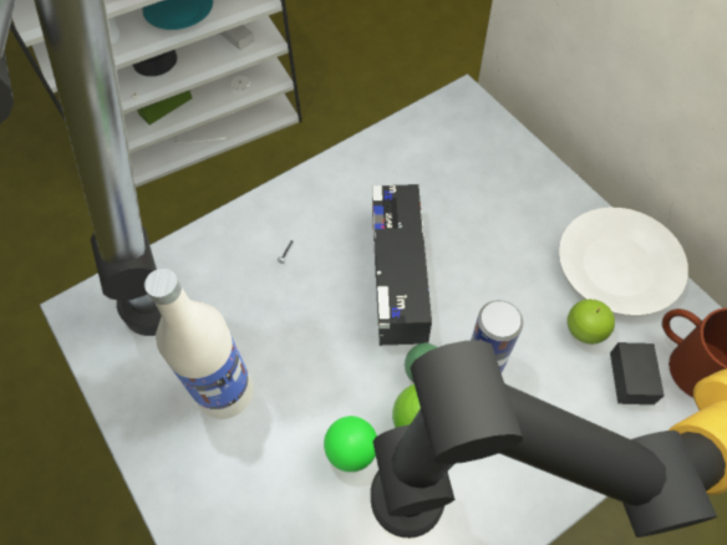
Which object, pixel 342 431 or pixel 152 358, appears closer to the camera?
pixel 342 431

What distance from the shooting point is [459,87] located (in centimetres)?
114.0

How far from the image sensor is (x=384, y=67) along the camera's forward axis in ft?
6.740

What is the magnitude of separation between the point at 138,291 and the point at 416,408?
37.3 centimetres

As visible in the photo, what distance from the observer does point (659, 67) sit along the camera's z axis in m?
0.855

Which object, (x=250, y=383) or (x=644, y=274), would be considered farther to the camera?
(x=644, y=274)

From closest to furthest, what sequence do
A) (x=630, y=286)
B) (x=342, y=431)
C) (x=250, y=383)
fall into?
(x=342, y=431) < (x=250, y=383) < (x=630, y=286)

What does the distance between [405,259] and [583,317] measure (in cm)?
24.3

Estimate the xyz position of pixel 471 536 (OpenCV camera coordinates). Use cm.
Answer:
(12.6, 31.1, 78.5)

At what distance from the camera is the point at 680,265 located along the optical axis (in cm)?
93.7

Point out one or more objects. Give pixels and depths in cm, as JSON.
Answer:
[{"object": "box", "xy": [636, 373], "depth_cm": 84.2}, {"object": "can", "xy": [498, 329], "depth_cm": 76.9}, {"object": "bottle", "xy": [199, 349], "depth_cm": 68.8}, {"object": "mug", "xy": [721, 341], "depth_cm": 87.8}]

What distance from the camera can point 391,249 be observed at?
90.0 cm

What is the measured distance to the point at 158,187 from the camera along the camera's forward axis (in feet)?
6.042

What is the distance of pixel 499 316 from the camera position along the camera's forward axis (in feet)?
2.548

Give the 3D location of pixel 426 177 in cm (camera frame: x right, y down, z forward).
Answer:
(9.9, -15.1, 104.6)

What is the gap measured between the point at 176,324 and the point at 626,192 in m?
0.724

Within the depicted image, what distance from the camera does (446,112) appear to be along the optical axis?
3.650 feet

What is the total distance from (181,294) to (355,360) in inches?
12.83
